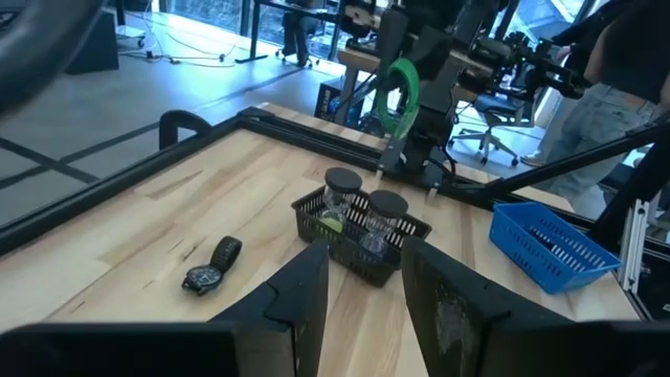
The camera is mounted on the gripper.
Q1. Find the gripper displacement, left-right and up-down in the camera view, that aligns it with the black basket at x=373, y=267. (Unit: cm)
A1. Jog 3.1 centimetres to the right and 16.2 centimetres down.

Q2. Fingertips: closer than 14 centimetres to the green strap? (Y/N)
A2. N

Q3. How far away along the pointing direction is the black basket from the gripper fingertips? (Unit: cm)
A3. 24.4 centimetres in the pointing direction.

